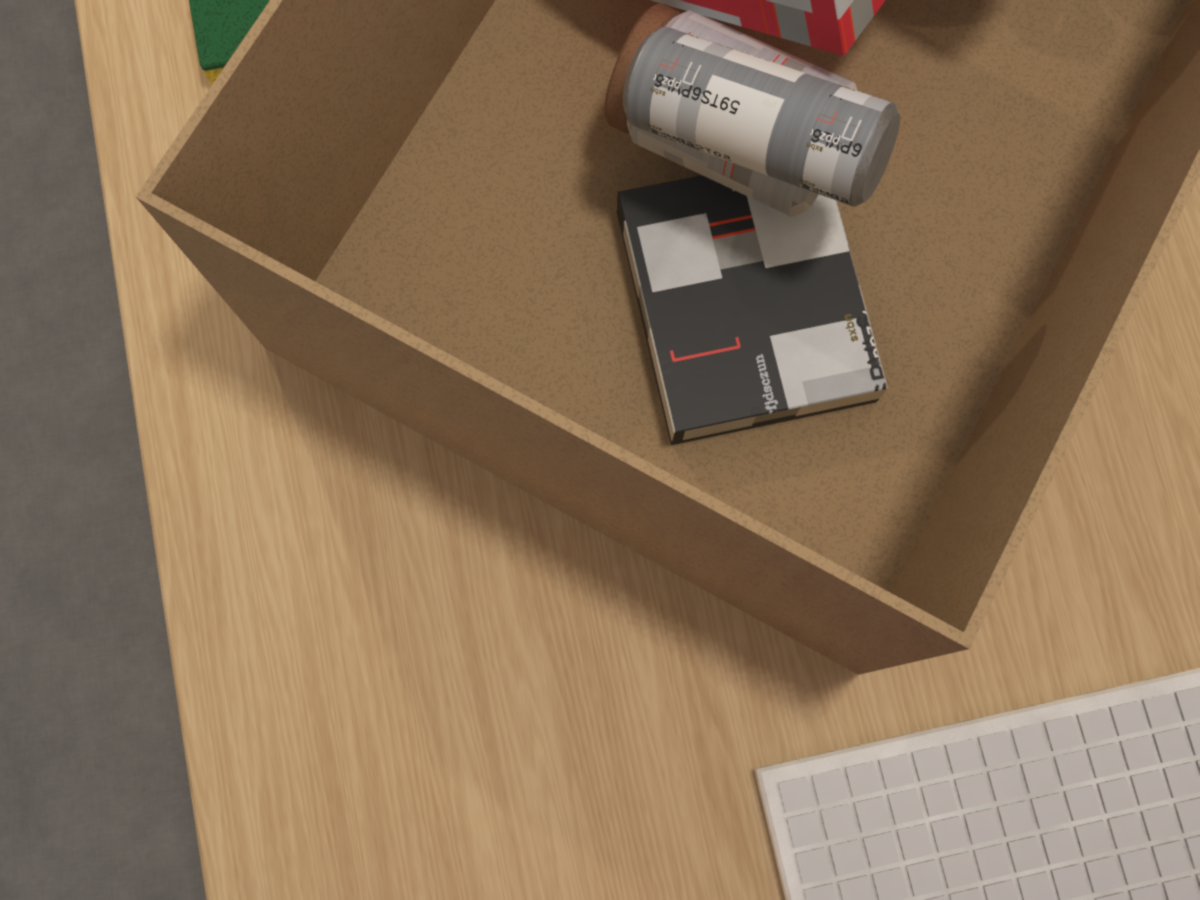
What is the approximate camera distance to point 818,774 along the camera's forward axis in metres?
0.692

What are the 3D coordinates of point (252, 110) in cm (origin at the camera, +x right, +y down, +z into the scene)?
(-16.3, -16.0, 59.4)

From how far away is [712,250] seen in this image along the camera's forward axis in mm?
740

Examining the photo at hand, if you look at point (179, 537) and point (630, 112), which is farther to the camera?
point (179, 537)

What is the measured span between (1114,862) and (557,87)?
21.94 inches

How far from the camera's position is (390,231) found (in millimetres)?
777

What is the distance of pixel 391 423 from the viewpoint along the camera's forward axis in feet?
2.470

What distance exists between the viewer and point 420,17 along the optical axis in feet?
2.355

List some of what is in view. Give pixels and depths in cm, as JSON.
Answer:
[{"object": "box", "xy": [746, 308], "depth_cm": 73.2}]

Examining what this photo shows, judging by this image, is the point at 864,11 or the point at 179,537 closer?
the point at 864,11

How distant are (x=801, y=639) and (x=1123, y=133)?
380mm

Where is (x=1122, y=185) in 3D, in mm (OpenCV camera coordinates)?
(287, -145, 695)

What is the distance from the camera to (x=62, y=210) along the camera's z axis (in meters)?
1.664

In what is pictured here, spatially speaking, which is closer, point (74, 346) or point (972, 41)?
point (972, 41)

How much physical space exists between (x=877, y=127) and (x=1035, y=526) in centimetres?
27.1

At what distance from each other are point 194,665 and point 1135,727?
0.529m

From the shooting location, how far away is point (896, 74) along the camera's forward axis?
0.801 m

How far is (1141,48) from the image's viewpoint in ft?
2.642
